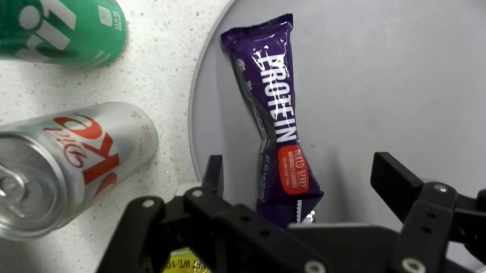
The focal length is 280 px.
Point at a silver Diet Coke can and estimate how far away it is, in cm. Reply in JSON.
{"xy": [87, 151], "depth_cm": 13.9}
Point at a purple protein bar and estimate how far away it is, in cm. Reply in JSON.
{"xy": [275, 94], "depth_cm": 17.7}
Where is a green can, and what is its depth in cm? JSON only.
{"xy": [76, 32], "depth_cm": 15.2}
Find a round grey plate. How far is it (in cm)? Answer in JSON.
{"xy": [379, 94], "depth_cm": 19.7}
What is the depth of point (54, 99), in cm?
22.5
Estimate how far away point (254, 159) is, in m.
0.22
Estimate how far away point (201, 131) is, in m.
0.21
